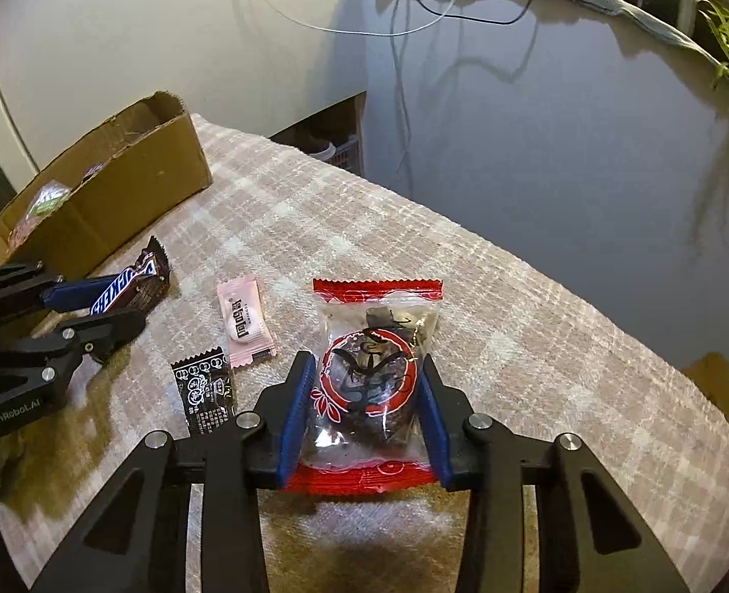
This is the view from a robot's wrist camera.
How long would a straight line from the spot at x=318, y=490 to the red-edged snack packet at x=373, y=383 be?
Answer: About 45 mm, straight-line.
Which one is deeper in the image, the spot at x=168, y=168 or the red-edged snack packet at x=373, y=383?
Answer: The spot at x=168, y=168 lies farther out.
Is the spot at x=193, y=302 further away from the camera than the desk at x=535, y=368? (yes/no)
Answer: yes
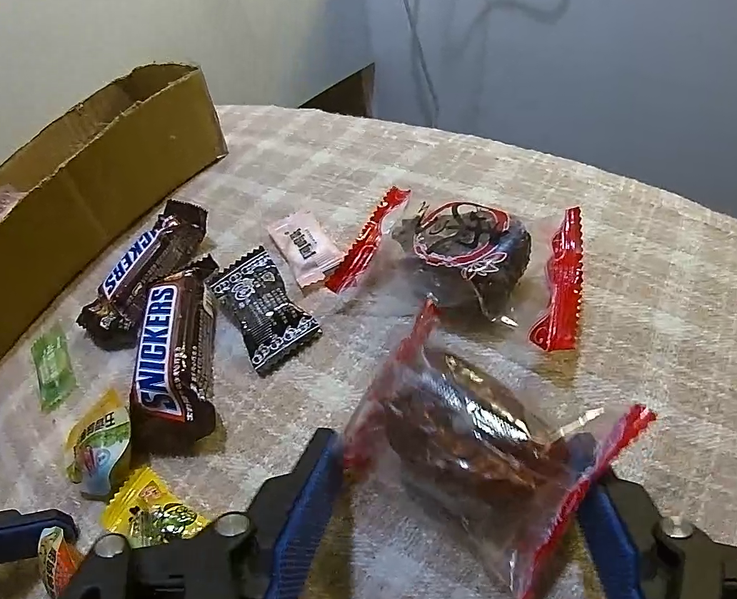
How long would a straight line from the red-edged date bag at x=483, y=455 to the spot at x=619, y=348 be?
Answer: About 77 mm, straight-line.
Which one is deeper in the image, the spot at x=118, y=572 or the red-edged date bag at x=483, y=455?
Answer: The red-edged date bag at x=483, y=455 lies farther out.
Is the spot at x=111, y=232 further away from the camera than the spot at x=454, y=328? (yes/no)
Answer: yes
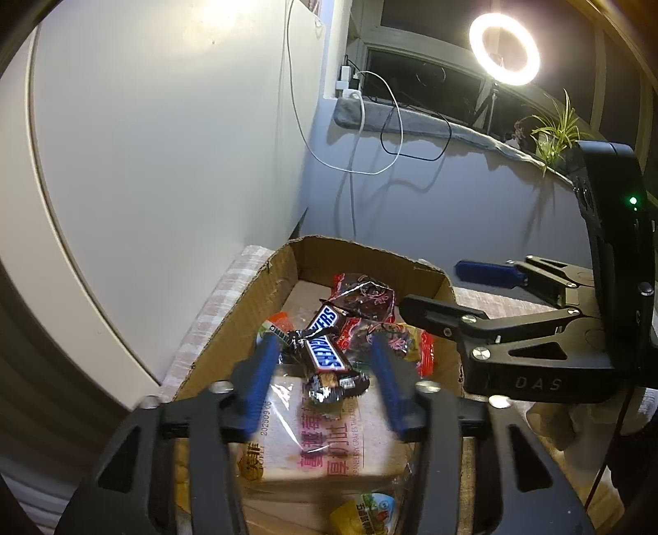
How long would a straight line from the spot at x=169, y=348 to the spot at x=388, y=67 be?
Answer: About 1475 mm, straight-line.
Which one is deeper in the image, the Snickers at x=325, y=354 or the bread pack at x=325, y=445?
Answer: The Snickers lies farther out.
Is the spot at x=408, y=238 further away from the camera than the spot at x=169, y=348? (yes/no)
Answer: yes
